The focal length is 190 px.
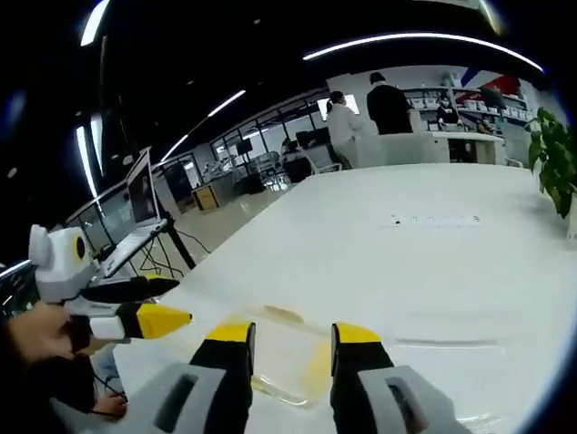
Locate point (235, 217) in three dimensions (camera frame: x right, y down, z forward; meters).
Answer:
(-0.913, 0.002, 3.204)

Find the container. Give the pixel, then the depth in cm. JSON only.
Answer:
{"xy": [288, 366], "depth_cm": 17.3}

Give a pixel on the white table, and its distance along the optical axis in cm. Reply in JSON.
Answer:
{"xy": [435, 271], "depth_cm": 22.3}

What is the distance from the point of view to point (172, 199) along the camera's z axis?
496.5 cm

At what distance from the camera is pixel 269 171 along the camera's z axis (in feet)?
15.150

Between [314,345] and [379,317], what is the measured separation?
0.089 meters

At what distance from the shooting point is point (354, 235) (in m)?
0.392

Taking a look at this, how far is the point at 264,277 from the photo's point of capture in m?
0.353

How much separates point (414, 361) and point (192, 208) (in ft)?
20.202

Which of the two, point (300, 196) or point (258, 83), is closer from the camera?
point (300, 196)

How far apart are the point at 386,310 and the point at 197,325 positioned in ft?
1.006

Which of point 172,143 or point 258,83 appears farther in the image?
point 172,143

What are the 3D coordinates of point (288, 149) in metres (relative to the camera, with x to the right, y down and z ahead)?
(0.007, -1.489, 4.016)

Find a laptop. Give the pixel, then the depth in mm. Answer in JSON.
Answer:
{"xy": [143, 200], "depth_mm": 522}

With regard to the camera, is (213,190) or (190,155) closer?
(213,190)

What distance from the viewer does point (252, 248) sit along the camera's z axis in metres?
0.481

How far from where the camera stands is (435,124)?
2.680 metres

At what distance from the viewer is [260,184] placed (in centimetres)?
443.1

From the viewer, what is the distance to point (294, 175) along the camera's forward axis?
3.950 m

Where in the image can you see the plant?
[555, 157]

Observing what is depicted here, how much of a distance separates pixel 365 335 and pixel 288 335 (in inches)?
6.80
